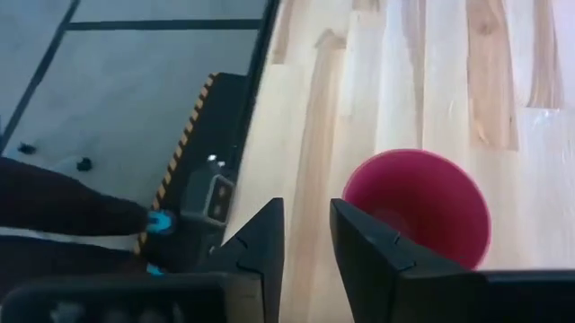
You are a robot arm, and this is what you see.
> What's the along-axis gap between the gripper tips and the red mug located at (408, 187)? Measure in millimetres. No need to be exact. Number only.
89
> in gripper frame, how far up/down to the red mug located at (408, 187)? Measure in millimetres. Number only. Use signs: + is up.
-33
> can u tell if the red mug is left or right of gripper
right
